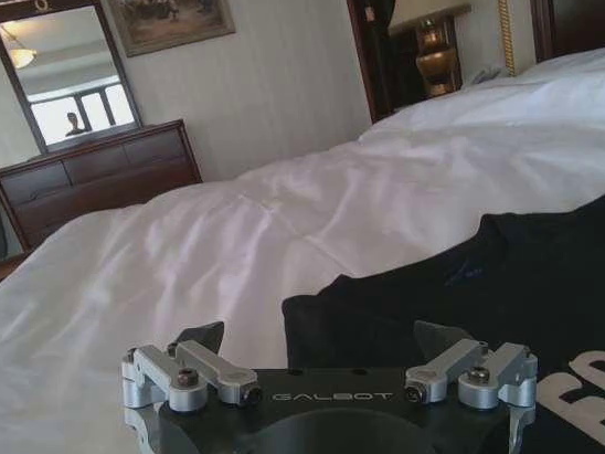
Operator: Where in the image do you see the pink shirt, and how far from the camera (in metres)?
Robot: I can't see the pink shirt here.
